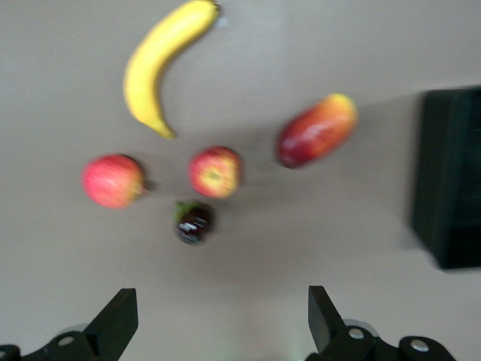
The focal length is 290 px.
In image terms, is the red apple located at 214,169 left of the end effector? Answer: yes
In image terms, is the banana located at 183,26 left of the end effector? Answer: yes
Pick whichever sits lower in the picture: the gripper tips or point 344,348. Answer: Point 344,348 is lower in the picture.
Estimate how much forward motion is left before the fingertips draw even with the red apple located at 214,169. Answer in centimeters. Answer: 23.0 centimeters in the pointing direction.
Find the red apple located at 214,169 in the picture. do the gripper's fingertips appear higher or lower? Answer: In the picture, the gripper's fingertips appear lower than the red apple located at 214,169.
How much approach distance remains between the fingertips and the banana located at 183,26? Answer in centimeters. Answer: Approximately 20.7 centimeters.
